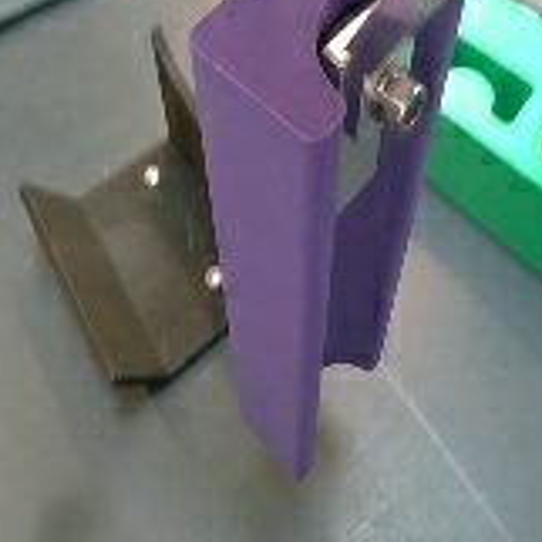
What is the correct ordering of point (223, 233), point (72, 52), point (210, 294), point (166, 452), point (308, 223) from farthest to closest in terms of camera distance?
point (72, 52) → point (210, 294) → point (166, 452) → point (223, 233) → point (308, 223)

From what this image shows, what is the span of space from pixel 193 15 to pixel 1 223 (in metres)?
0.200

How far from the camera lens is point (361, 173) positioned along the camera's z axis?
14.8cm

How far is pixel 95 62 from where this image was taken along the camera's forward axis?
0.417 meters

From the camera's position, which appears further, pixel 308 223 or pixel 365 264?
pixel 365 264

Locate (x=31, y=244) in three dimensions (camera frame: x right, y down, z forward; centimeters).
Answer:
(-15.5, -1.3, 34.4)

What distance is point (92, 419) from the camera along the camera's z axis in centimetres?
29.4

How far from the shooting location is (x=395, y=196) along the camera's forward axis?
18.3 centimetres

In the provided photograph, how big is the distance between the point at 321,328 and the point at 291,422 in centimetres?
5.1

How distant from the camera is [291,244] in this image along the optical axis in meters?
0.136

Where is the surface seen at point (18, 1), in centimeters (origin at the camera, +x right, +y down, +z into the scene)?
(-21.1, -16.9, 43.5)

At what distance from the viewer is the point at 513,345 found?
30.6 centimetres

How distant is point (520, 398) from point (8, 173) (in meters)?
0.349

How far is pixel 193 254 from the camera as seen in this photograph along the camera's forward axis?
329mm

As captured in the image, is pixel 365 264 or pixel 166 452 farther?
pixel 166 452

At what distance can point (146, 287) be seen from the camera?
0.320 m

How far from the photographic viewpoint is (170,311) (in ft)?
1.026

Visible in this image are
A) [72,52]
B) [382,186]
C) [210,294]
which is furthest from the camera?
[72,52]

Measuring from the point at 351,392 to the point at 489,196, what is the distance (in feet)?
0.421

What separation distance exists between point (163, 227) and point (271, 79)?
9.11 inches

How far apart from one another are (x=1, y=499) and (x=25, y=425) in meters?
0.030

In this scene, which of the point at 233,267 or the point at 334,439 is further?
the point at 334,439

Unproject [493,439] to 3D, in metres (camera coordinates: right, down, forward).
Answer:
(0.121, 0.068, 0.283)
